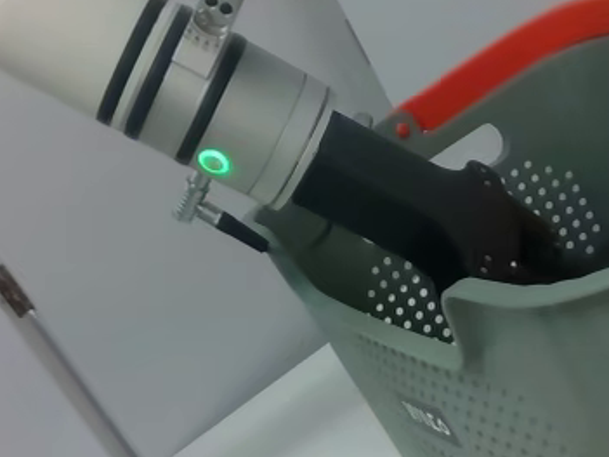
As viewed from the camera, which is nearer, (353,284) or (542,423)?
(542,423)

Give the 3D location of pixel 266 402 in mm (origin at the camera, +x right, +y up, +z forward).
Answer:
(-31, -141, 845)

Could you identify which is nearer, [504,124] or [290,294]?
[504,124]

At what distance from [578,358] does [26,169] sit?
0.59m

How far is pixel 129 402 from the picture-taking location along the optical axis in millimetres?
863

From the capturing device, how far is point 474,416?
40.6 centimetres

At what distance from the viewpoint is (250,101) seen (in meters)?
0.46

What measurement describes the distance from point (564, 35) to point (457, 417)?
0.31 metres

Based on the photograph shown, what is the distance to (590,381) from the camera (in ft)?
1.04

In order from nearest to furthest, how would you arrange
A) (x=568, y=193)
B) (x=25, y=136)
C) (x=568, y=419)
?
1. (x=568, y=419)
2. (x=568, y=193)
3. (x=25, y=136)

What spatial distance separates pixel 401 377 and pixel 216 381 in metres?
0.44

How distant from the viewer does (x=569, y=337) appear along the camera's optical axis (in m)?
0.31

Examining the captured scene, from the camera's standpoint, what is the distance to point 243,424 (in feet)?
2.73

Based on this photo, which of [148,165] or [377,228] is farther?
[148,165]

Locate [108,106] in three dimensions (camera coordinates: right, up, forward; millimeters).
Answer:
(-83, 51, 453)

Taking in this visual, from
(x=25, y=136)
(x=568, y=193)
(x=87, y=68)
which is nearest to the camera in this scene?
(x=87, y=68)

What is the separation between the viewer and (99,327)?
2.782ft

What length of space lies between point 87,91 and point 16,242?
394 millimetres

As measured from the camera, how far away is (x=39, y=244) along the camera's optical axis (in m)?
0.82

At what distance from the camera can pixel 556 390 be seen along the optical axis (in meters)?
0.33

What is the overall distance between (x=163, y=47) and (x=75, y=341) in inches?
17.47

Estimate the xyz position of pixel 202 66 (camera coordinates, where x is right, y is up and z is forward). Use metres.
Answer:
(-0.043, 0.068, 0.453)

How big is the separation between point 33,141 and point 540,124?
385mm
